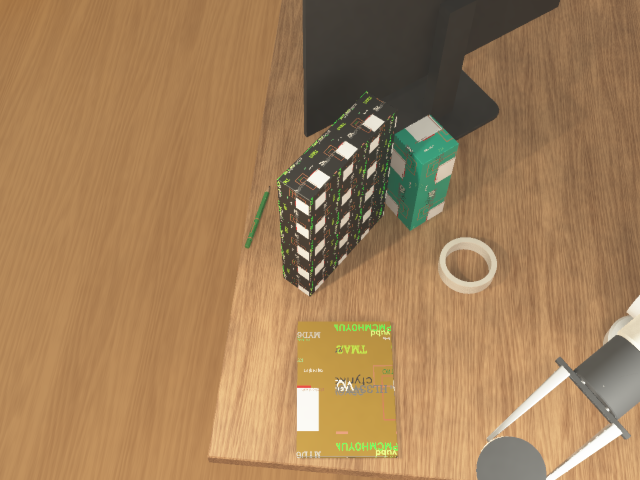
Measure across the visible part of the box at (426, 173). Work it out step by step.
Real size ≈ 9.9 cm
Opposite edges: (390, 165), (449, 179)
Size in pixels = √((449 − 390)² + (179 − 165)²) = 61 px
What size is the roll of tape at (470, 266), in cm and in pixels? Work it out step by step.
Real size ≈ 9.2 cm
Opposite edges: (440, 256), (494, 274)
Size in pixels = √((494 − 440)² + (274 − 256)²) = 57 px
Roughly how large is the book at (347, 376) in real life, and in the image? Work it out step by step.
Real size ≈ 21.6 cm
Opposite edges: (347, 321), (347, 457)
Size in pixels = 457 − 321 = 136 px
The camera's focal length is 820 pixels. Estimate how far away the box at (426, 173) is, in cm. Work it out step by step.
Depth = focal length × real size ÷ size in pixels = 820 × 9.9 ÷ 61 = 133.1 cm
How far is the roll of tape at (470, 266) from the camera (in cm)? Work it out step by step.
Depth = focal length × real size ÷ size in pixels = 820 × 9.2 ÷ 57 = 132.4 cm
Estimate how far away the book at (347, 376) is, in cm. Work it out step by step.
Depth = focal length × real size ÷ size in pixels = 820 × 21.6 ÷ 136 = 130.2 cm
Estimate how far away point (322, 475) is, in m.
1.99
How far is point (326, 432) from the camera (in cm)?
120.6
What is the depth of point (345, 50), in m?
1.24
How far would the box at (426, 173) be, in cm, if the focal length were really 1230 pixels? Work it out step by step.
Depth = focal length × real size ÷ size in pixels = 1230 × 9.9 ÷ 61 = 199.6 cm
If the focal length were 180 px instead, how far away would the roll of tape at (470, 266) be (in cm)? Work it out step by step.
Depth = focal length × real size ÷ size in pixels = 180 × 9.2 ÷ 57 = 29.1 cm
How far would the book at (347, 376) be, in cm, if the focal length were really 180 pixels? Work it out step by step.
Depth = focal length × real size ÷ size in pixels = 180 × 21.6 ÷ 136 = 28.6 cm
